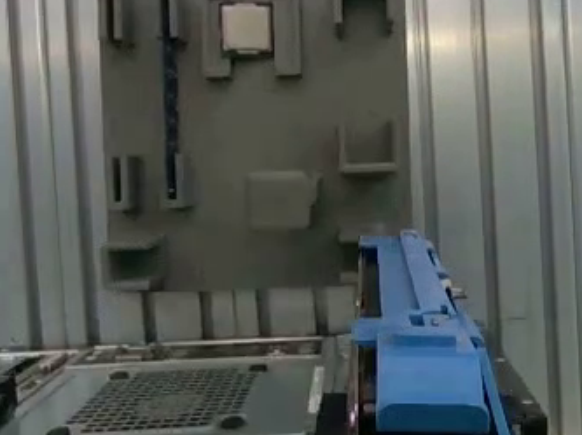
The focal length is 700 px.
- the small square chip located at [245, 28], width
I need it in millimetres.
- 33 millimetres.
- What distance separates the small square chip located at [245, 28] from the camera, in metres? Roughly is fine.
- 0.47 metres.
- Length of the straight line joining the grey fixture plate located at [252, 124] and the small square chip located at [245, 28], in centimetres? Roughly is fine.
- 6 centimetres.
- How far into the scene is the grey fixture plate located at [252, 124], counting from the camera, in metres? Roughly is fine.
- 0.47 metres.
